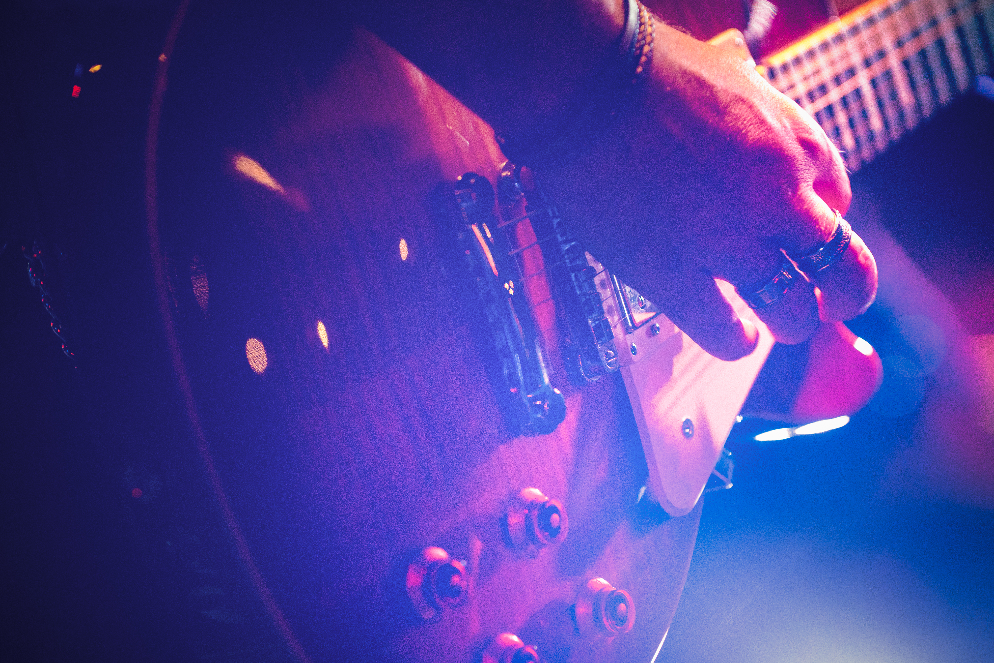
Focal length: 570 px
### Next: overall length of the silver ring at column 828, row 248. Answer in inches.
0.8

### Of the two, the white pickguard at column 681, row 398 and the silver ring at column 828, row 248, which one is farther back?
white pickguard

